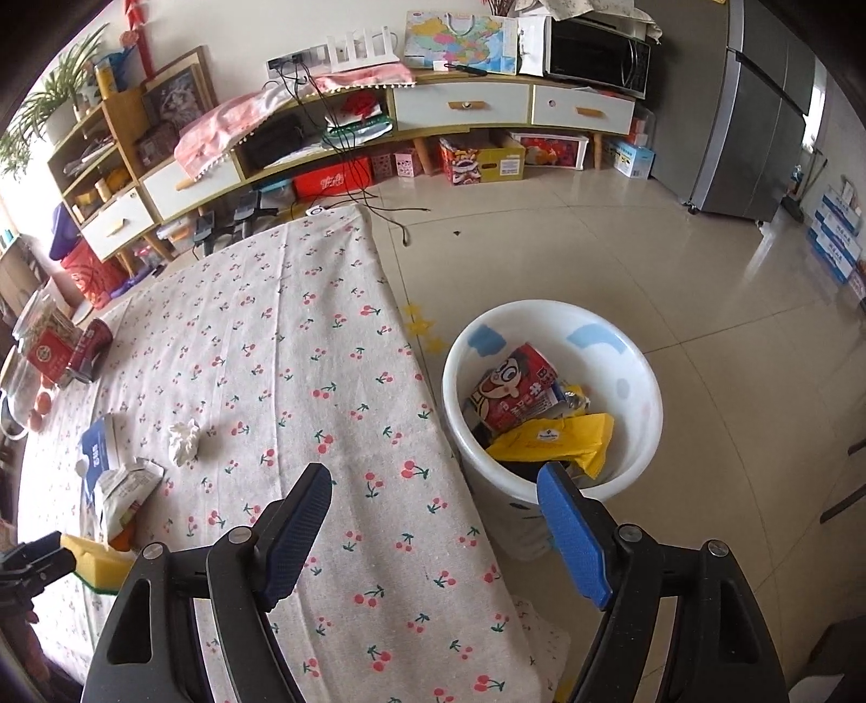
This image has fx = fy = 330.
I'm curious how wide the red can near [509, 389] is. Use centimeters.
Roughly 5.2 centimeters.

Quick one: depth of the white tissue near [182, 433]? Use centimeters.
Roughly 21.8 centimeters.

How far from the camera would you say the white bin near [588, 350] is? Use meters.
Roughly 0.313 meters.

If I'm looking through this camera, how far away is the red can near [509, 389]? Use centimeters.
Roughly 30.8 centimeters.

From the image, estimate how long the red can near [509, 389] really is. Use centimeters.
Roughly 8.4 centimeters.

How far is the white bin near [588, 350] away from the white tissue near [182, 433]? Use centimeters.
Roughly 38.6 centimeters.

